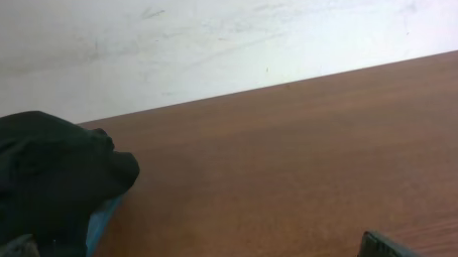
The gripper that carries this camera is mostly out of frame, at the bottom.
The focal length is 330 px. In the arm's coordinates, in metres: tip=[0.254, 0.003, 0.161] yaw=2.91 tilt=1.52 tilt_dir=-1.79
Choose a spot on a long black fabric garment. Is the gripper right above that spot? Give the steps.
Long black fabric garment: at (11, 177)
Going straight down, the gripper lands: below the picture
Offset right in the picture ≈ -0.127 m
Offset up in the picture ≈ 0.103 m
Picture right, in the arm's axes = (cos(yaw), sin(yaw)) = (cos(2.91), sin(2.91)) = (-0.973, 0.230)
Picture up, in the arm's axes = (-sin(yaw), cos(yaw)) = (-0.230, -0.973)
Move = offset right * picture right + offset up * picture up = -0.127 * (-0.973, 0.230) + 0.103 * (-0.230, -0.973) = (0.100, -0.129) m
Target = tip + move = (0.254, 0.003) + (0.100, -0.129) = (0.354, -0.126) m
Length of the move = sqrt(0.100^2 + (-0.129)^2) = 0.163 m
Lined up (within 0.02 m)? 0.163 >= 0.02, so no
